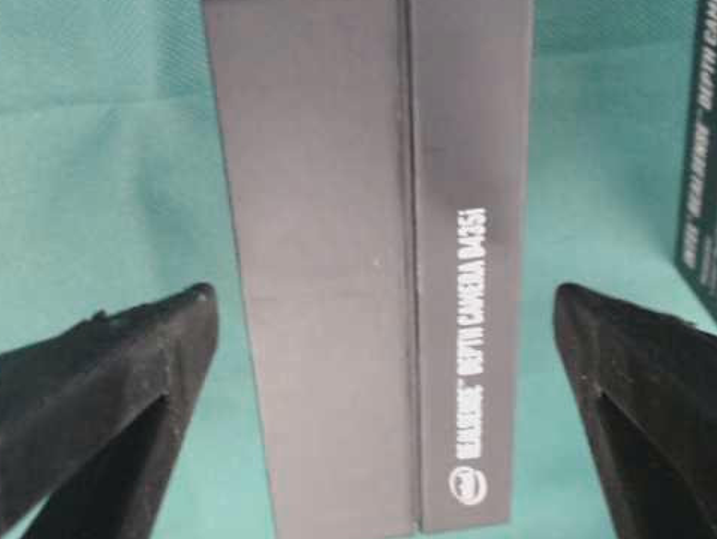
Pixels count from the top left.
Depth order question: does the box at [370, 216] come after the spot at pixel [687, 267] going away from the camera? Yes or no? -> No.
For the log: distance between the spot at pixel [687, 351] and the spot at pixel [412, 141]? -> 6.0 cm.
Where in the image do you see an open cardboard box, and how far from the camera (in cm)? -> Not found.
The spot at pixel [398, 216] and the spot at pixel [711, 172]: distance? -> 12.5 cm.
